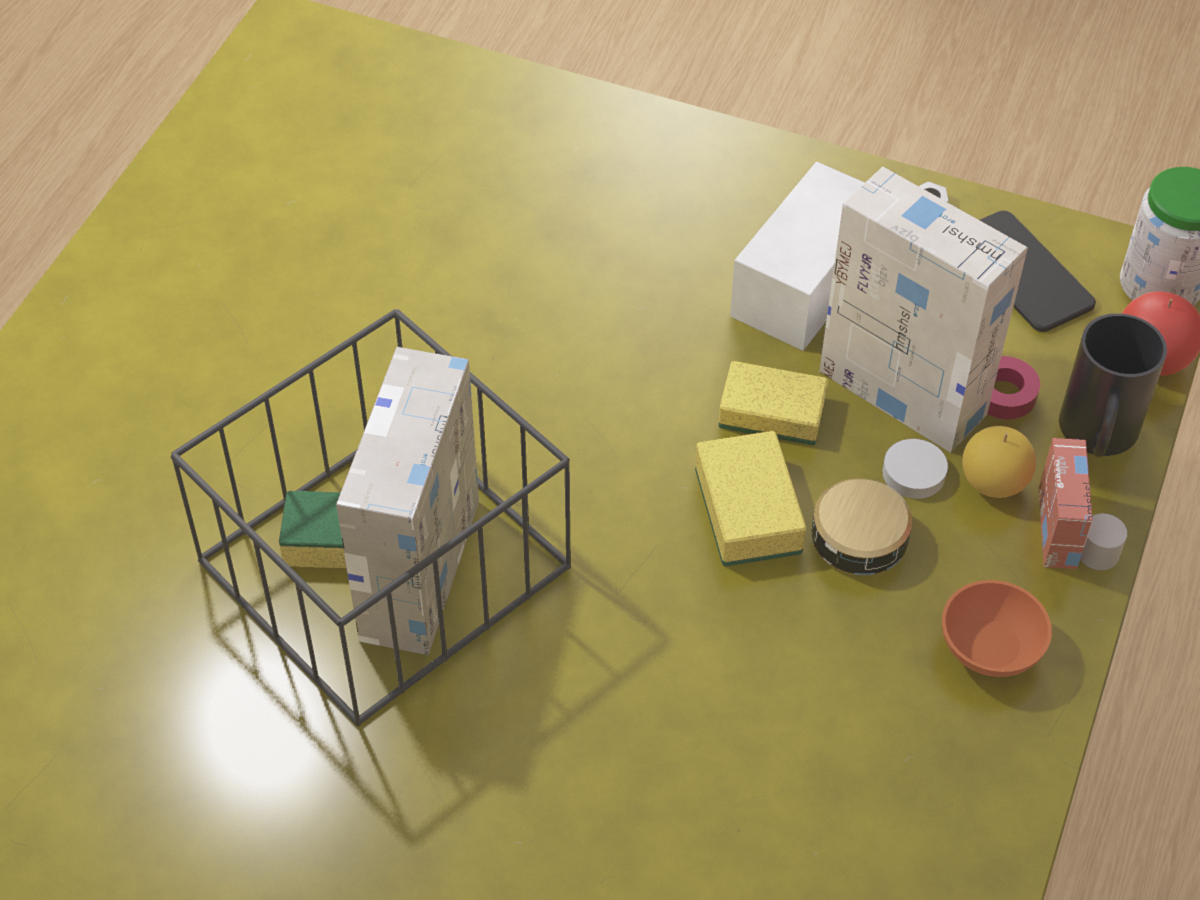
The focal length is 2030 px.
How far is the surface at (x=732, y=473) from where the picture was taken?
roughly 5.9 feet
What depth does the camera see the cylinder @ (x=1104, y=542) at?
roughly 5.7 feet
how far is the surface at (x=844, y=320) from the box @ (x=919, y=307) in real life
roughly 0.3 feet
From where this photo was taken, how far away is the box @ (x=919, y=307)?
roughly 5.7 feet
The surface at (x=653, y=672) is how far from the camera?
roughly 5.6 feet
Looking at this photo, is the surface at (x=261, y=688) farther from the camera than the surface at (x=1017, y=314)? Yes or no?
no
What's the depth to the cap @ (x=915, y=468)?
roughly 6.0 feet
